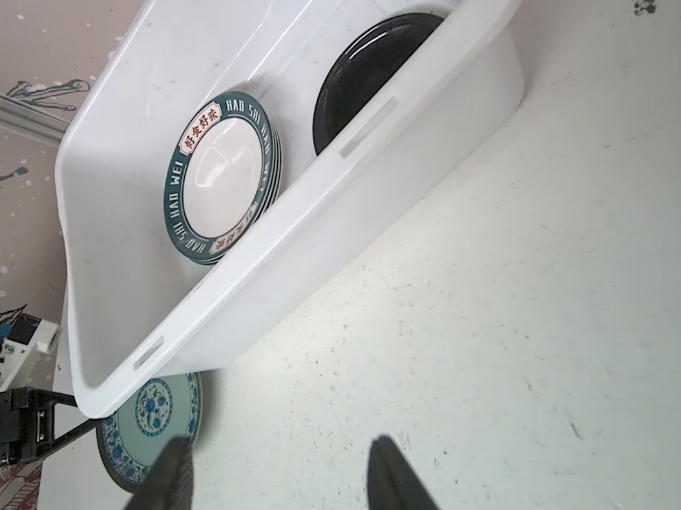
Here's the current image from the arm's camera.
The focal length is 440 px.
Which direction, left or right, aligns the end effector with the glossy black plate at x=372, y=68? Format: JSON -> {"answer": "right"}
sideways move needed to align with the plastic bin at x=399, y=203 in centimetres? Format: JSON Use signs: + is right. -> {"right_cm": 9.3}
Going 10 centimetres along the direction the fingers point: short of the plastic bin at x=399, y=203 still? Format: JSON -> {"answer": true}
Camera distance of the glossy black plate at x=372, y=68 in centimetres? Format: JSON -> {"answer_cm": 39.4}
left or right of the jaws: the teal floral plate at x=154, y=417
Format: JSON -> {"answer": "left"}
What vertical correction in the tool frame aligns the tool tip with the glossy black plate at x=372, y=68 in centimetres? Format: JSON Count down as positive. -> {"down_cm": -1.5}
